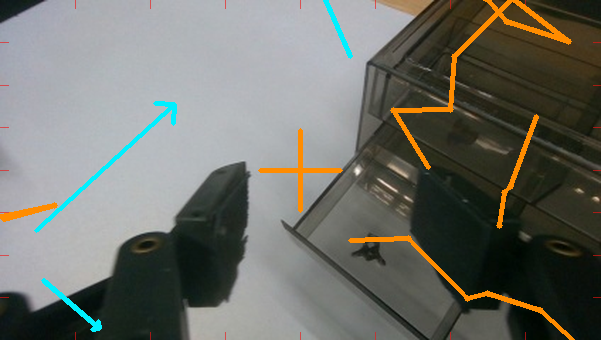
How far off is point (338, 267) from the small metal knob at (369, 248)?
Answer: 6.8 centimetres
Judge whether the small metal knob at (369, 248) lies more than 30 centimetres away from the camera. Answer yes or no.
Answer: No
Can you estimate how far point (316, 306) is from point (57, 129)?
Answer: 25.8 centimetres
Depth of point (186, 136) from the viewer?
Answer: 24.5 centimetres
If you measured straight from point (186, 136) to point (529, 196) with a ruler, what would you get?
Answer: 22.2 centimetres
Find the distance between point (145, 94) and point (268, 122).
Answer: 12.0 centimetres
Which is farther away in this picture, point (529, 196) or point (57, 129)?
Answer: Point (57, 129)
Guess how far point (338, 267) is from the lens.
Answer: 12.7 centimetres
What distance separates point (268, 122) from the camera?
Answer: 24.5 centimetres
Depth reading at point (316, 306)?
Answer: 17.5 centimetres
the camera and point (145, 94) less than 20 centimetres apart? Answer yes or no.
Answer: No
